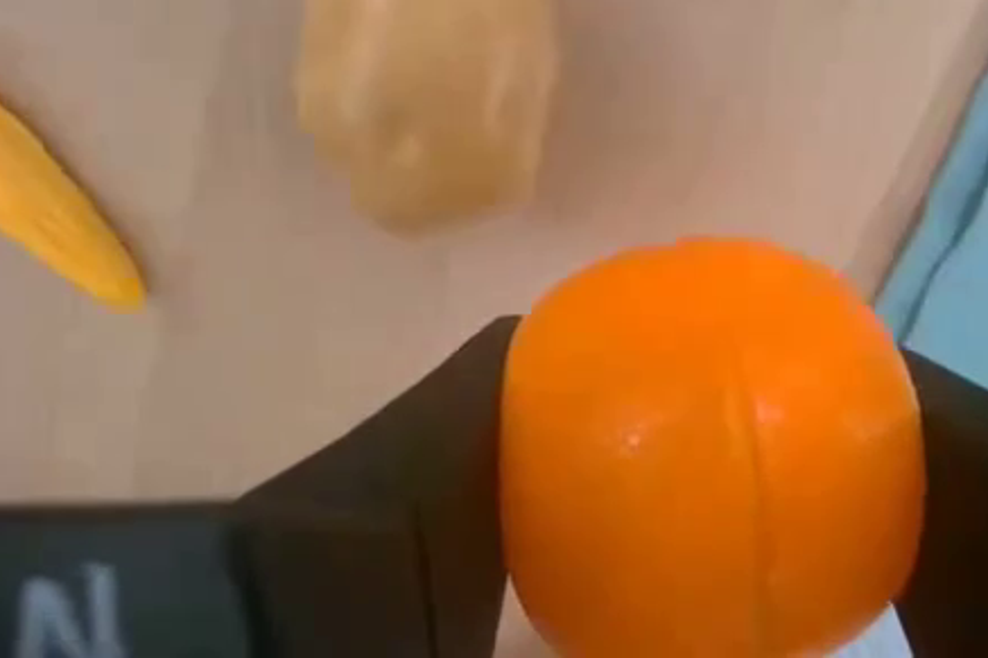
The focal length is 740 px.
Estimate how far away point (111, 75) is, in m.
0.139
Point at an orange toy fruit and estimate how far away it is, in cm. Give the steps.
Pixel: (711, 466)
Edges: (503, 448), (921, 448)
Apparent span = 921 − 503 = 418 px
Physical span ≈ 4.4 cm
Distance from the camera = focal length × physical span ÷ apparent span = 740 × 4.4 ÷ 418 = 7.8 cm
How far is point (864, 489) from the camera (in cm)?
7.4
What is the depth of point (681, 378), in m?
0.077
